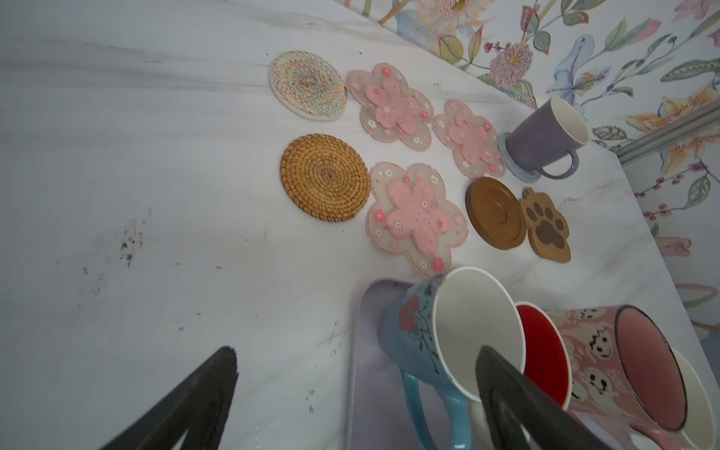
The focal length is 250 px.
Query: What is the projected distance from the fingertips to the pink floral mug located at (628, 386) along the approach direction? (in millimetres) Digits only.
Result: 54
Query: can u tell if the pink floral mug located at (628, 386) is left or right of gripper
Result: right
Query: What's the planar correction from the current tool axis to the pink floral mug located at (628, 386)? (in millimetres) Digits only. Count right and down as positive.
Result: [208, 104]
